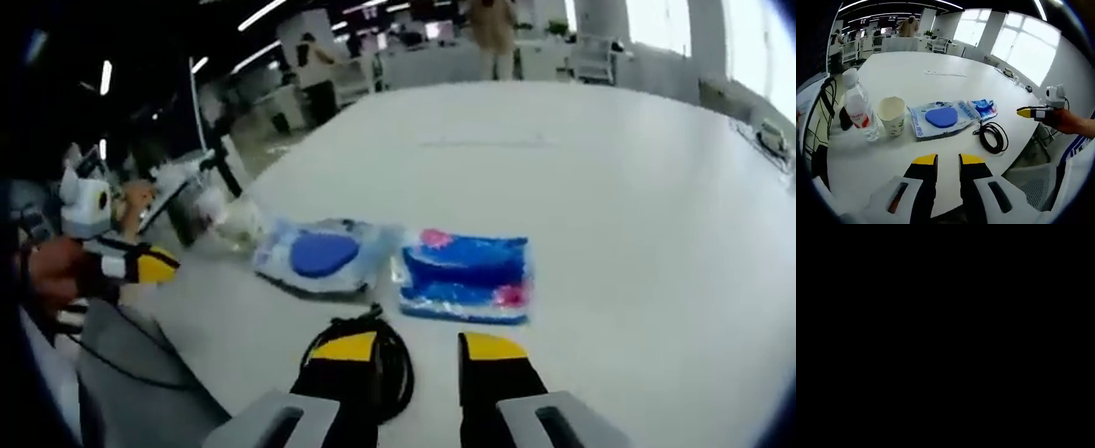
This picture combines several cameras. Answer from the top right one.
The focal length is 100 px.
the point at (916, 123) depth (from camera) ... 25 centimeters
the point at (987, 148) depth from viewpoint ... 27 centimeters
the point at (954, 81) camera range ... 54 centimeters
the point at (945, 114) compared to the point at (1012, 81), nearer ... The point at (945, 114)
